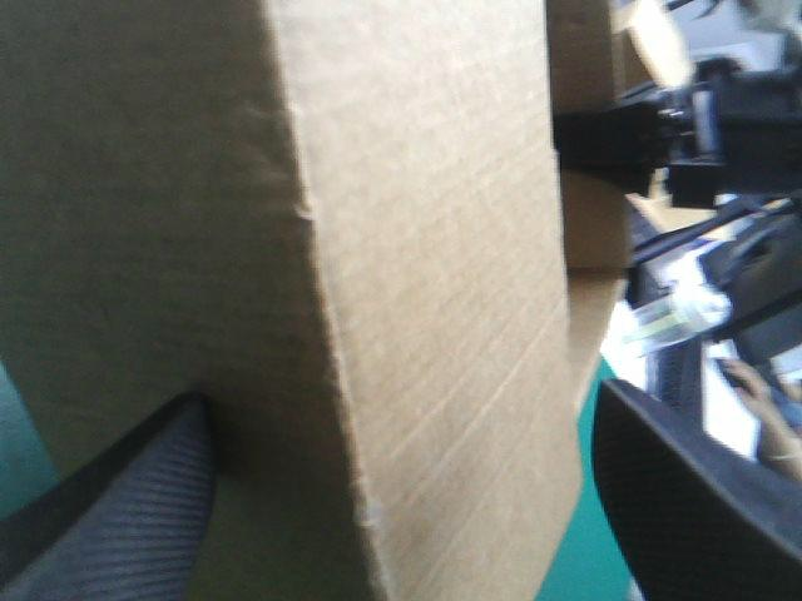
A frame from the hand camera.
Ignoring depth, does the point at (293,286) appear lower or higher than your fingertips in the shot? Higher.
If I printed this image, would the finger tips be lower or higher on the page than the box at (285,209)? Lower.
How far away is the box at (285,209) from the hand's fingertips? 0.050 m.
